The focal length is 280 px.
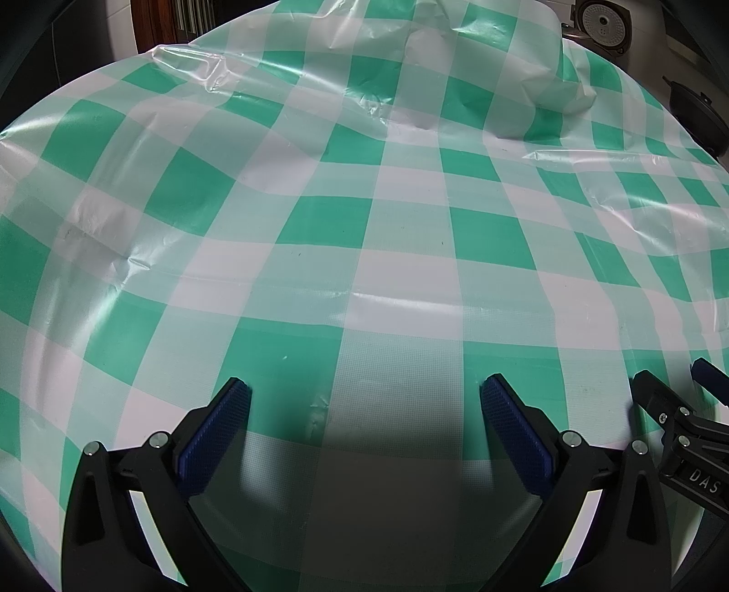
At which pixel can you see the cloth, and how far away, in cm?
[410, 218], 18.1 cm

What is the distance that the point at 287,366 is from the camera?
0.120m

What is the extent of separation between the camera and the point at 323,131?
0.780ft

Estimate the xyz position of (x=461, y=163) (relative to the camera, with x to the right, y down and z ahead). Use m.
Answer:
(0.092, -0.131, 0.233)

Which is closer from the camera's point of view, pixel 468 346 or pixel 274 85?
pixel 468 346

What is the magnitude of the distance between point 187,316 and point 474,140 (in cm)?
32.2

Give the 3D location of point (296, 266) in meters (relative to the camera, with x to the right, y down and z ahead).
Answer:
(-0.039, -0.020, 0.156)

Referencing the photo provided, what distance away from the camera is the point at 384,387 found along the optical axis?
4.51 inches

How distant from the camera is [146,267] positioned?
15.0 centimetres

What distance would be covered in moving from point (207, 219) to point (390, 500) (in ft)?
0.675

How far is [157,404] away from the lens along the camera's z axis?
0.343ft

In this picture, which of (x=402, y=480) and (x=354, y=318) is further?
(x=354, y=318)

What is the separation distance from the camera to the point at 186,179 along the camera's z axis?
6.40 inches

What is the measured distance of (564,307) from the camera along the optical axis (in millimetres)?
136

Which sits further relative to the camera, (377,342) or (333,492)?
(377,342)

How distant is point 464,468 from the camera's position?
0.092 meters

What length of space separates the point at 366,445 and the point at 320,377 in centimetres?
3.5

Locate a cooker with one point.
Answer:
[602,23]

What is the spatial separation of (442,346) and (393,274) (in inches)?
1.91
